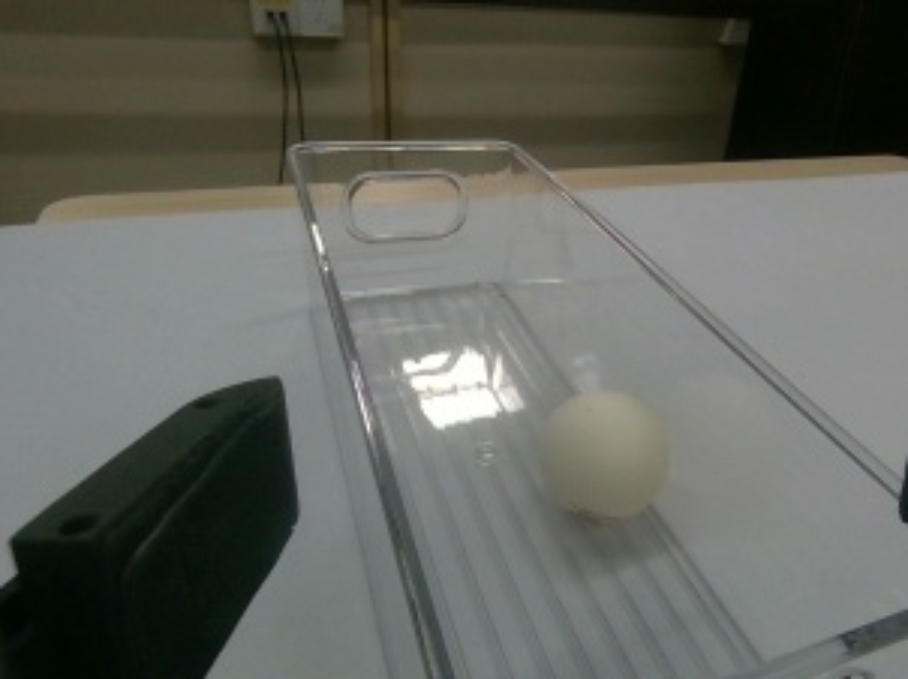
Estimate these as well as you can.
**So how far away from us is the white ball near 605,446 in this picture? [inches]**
About 7.6 in.

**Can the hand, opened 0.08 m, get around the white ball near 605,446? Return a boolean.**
True

